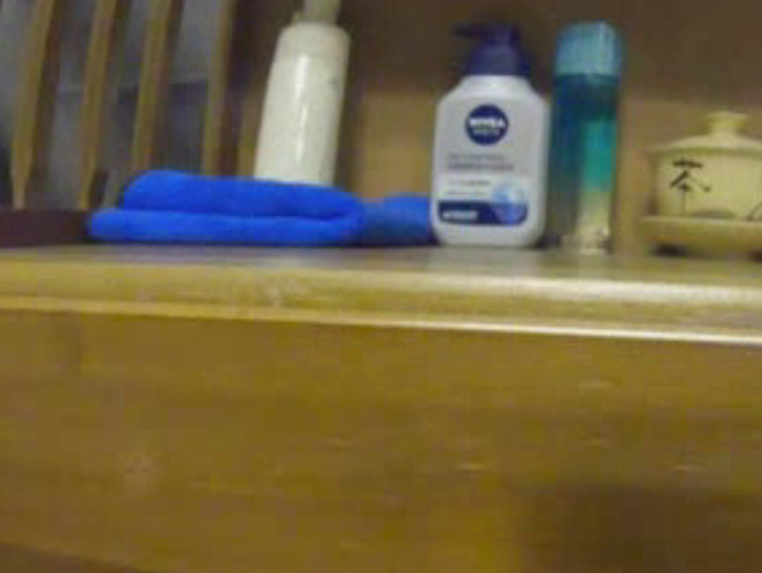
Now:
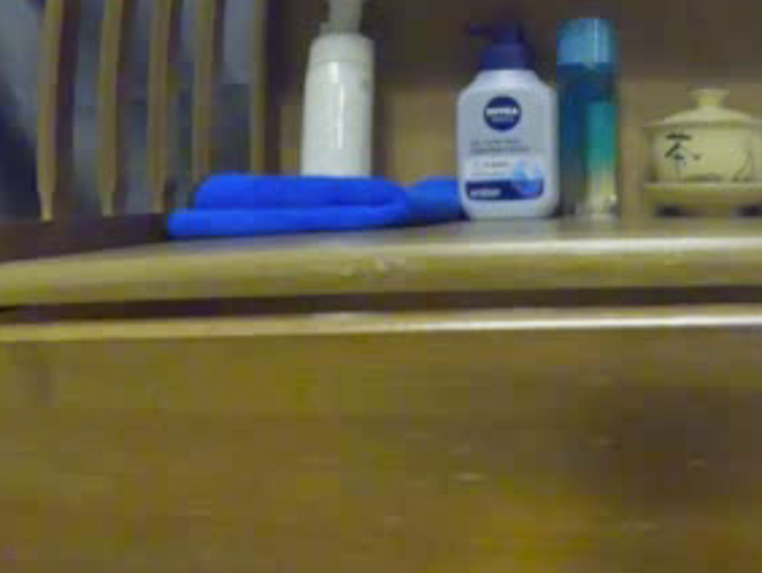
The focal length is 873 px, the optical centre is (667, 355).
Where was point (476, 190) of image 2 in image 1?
[450, 211]
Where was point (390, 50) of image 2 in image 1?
[367, 47]
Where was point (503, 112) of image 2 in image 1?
[488, 123]
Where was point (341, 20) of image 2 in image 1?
[317, 8]
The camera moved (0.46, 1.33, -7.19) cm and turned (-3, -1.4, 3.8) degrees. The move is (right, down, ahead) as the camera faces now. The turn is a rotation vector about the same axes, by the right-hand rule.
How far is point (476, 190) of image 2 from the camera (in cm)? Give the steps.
In image 1: (450, 211)
Lens distortion: too large to triangulate
Depth by eye ≈ 52.3 cm
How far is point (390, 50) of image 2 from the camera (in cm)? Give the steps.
In image 1: (367, 47)
Lens distortion: too large to triangulate
Depth by eye ≈ 54.4 cm
